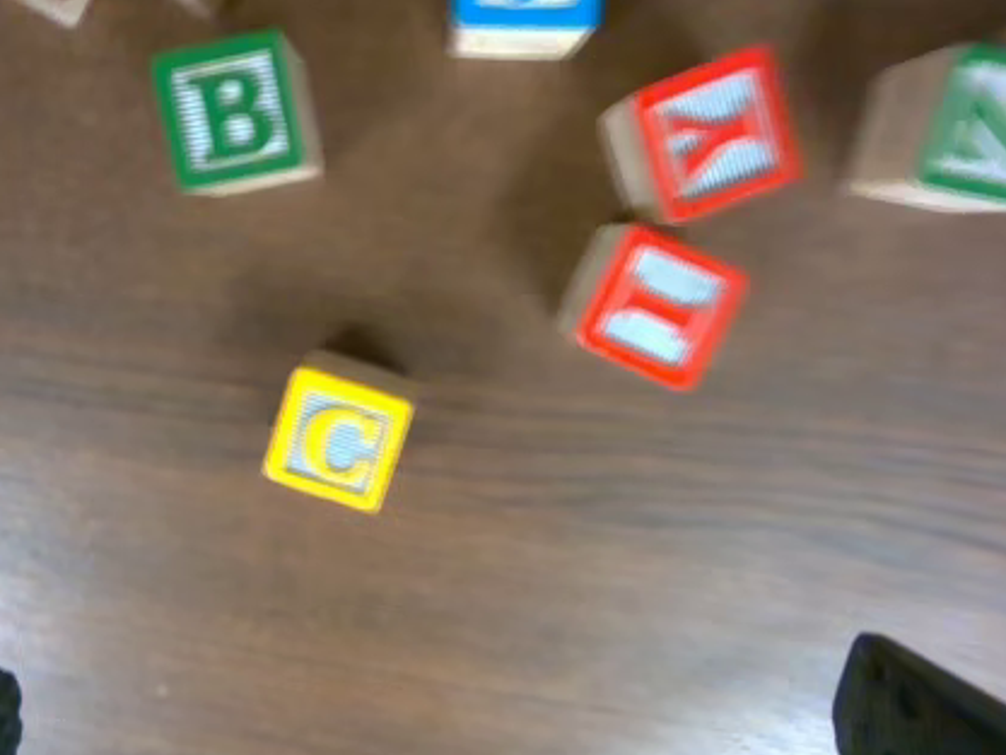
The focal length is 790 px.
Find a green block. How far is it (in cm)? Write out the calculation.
Location: (235, 97)
Edge pixels: (222, 42), (253, 186)
Span in pixels = √((253 − 222)² + (186 − 42)²) = 147 px
Physical span ≈ 3.1 cm
Distance = focal length × physical span / span in pixels = 790 × 3.1 / 147 = 16.7 cm
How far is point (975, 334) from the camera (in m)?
0.21
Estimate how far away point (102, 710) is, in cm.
25.0
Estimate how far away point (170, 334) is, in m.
0.22
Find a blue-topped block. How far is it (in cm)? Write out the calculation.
Location: (507, 25)
Edge pixels: (454, 22), (599, 22)
Span in pixels = 599 − 454 = 145 px
Physical span ≈ 3.1 cm
Distance = focal length × physical span / span in pixels = 790 × 3.1 / 145 = 16.9 cm
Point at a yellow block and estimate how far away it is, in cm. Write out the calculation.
Location: (341, 428)
Edge pixels: (281, 411), (398, 450)
Span in pixels = √((398 − 281)² + (450 − 411)²) = 123 px
Physical span ≈ 3.0 cm
Distance = focal length × physical span / span in pixels = 790 × 3.0 / 123 = 19.3 cm
